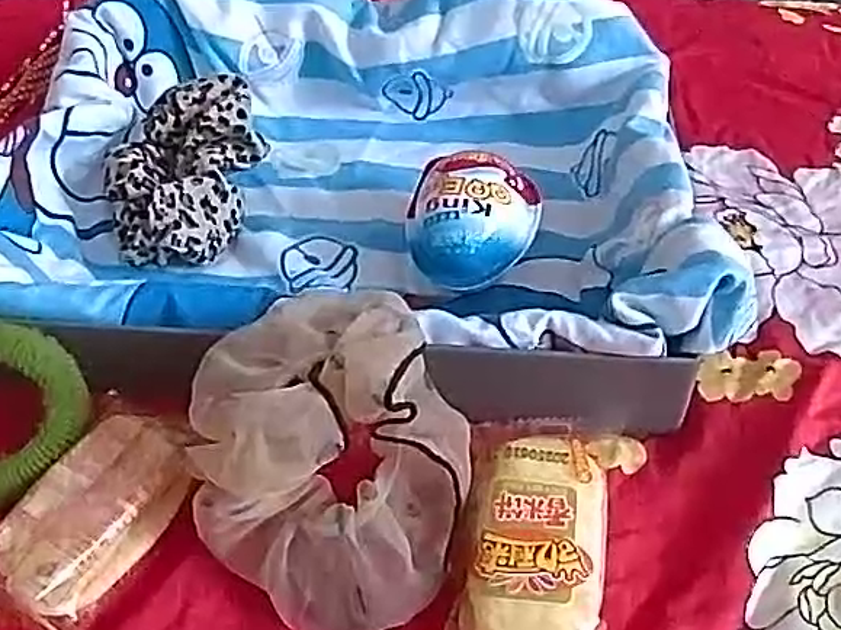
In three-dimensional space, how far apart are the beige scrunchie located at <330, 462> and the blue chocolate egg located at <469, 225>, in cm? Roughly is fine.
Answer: 11cm
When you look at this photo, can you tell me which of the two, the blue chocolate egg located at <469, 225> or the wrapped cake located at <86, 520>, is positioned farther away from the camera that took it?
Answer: The blue chocolate egg
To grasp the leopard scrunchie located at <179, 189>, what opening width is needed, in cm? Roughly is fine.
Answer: 8cm
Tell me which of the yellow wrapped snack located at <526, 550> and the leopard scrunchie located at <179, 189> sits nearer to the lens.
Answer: The yellow wrapped snack
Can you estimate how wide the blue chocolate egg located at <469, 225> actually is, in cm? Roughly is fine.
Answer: 5cm
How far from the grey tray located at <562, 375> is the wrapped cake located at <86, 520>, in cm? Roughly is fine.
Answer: 16cm
